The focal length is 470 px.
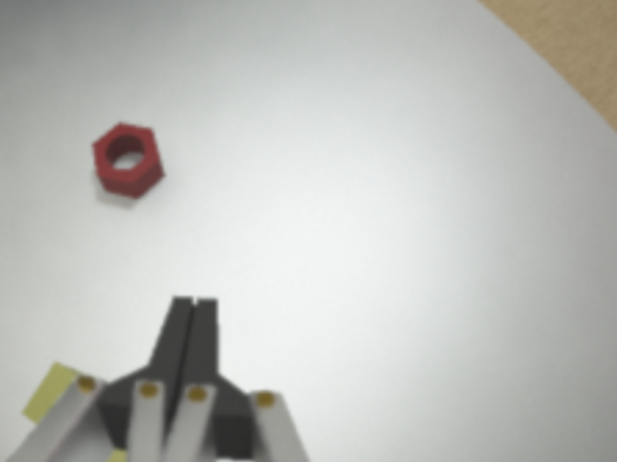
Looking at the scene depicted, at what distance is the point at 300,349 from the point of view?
0.792 feet

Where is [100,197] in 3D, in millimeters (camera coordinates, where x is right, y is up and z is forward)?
(-123, 16, 261)

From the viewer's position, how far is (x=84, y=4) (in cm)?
32.5

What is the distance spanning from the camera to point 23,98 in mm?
281

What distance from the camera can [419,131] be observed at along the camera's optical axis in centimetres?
30.6

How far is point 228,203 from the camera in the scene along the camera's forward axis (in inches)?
10.62

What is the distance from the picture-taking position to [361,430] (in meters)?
0.228

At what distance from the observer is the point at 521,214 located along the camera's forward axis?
288 millimetres

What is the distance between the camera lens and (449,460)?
22.4cm

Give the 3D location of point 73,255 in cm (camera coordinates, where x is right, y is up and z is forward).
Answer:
(-13.1, -1.9, 24.4)

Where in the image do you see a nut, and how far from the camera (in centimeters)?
(120, 148), 26.6 centimeters
